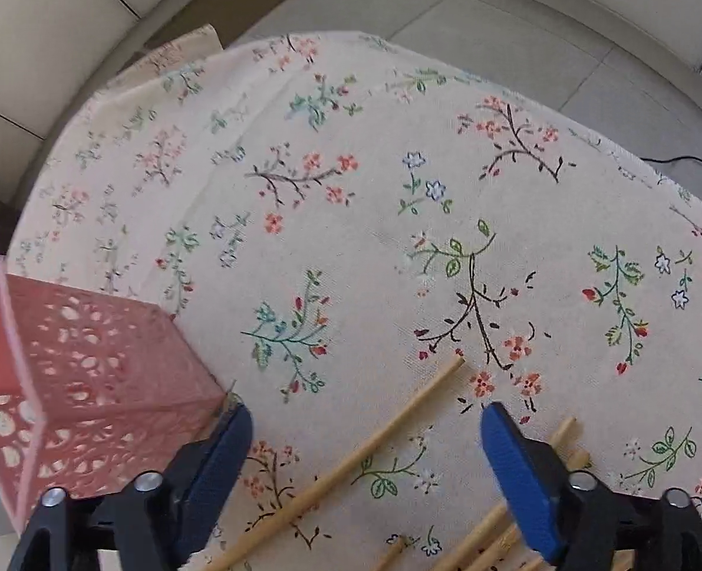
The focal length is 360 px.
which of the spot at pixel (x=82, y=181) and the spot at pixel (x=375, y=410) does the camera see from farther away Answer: the spot at pixel (x=82, y=181)
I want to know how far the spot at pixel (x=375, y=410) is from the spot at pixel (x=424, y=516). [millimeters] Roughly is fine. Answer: ~51 millimeters
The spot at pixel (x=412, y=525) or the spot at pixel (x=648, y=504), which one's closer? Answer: the spot at pixel (x=648, y=504)
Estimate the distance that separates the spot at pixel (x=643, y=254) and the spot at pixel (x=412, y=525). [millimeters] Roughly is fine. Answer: ~157 millimeters
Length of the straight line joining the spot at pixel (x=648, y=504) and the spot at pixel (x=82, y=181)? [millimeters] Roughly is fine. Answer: ~371 millimeters
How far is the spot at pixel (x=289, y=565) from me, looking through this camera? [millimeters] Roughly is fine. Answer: ~137 millimeters
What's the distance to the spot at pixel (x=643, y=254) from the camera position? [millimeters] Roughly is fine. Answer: ~122 millimeters
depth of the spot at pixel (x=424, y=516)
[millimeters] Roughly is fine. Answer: ~128 millimeters
